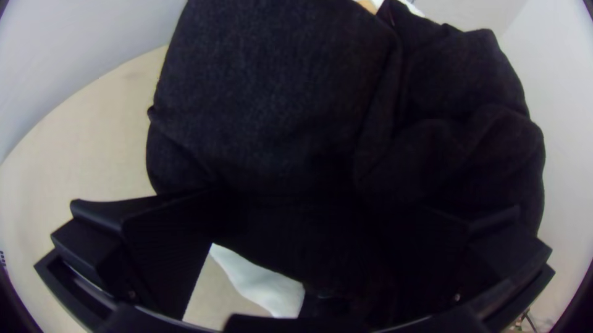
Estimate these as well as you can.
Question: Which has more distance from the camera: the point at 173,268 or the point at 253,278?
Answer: point at 253,278

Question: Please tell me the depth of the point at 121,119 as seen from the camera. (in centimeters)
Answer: 14.2

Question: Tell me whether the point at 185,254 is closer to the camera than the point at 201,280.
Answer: Yes

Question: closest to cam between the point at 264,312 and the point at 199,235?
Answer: point at 199,235

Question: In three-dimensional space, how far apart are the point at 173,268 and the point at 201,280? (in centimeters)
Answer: 9.1

